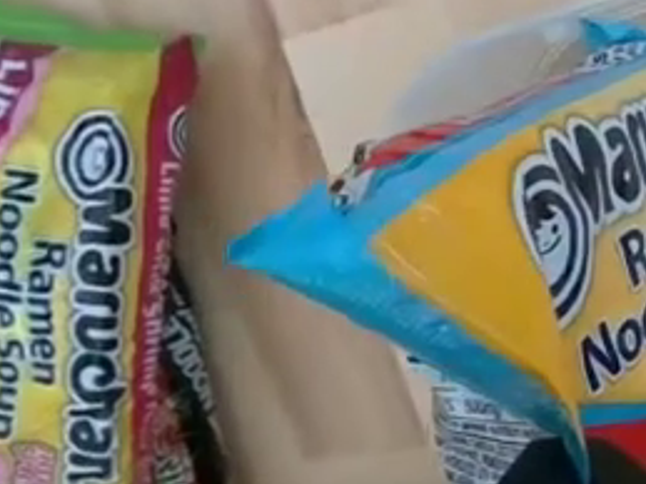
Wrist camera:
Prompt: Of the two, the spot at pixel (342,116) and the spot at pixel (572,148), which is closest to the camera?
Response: The spot at pixel (572,148)

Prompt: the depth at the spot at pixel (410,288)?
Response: 8.9 centimetres

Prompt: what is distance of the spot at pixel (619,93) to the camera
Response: 12.5 centimetres

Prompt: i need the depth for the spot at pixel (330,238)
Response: 9.1 centimetres

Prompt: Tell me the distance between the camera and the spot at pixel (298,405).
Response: 27.7 centimetres

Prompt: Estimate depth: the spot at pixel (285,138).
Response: 24.2 centimetres

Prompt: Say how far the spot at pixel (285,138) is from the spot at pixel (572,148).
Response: 13.8 centimetres

